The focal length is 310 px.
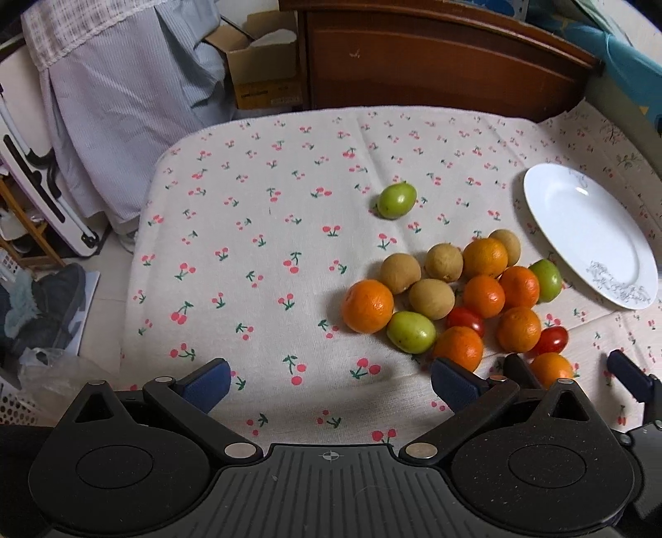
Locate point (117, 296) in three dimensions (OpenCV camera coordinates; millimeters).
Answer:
(-505, 24, 601)

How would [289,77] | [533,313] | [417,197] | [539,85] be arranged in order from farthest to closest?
[289,77]
[539,85]
[417,197]
[533,313]

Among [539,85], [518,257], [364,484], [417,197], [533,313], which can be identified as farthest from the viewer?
[539,85]

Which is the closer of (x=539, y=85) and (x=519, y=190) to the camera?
(x=519, y=190)

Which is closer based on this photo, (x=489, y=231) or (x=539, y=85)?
(x=489, y=231)

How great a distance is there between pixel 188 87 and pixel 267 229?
16.37 inches

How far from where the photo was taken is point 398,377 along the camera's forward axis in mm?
178

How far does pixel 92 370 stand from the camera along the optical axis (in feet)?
1.626

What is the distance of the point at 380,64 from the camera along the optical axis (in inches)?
13.38

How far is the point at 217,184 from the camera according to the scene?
272 millimetres

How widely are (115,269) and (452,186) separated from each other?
0.763 metres

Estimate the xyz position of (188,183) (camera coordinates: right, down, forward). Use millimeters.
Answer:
(-144, -103, 274)

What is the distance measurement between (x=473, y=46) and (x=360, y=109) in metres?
0.197

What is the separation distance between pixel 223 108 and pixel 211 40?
14.8 centimetres

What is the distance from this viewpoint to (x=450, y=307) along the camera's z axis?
186 millimetres

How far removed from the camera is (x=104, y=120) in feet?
1.214

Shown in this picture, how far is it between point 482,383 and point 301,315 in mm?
129

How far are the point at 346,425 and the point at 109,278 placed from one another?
29.13 inches

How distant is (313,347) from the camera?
188 millimetres

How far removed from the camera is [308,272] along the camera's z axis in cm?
21.9

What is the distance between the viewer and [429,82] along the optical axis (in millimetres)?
356

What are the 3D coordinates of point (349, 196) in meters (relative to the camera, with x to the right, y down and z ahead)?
(0.015, -0.078, 0.261)

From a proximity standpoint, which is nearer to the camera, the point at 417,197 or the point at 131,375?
the point at 131,375
